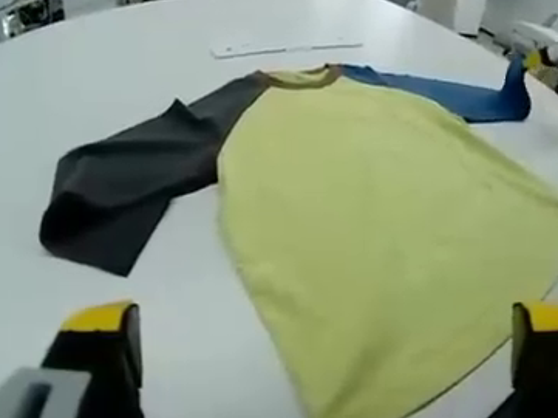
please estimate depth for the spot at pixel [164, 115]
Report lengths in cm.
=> 36.8
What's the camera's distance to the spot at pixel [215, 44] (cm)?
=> 54.8
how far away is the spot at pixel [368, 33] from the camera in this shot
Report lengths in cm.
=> 65.4
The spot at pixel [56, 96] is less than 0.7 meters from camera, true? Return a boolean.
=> true
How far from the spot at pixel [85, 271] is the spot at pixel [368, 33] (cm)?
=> 72.1
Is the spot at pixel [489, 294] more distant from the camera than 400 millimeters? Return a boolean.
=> false
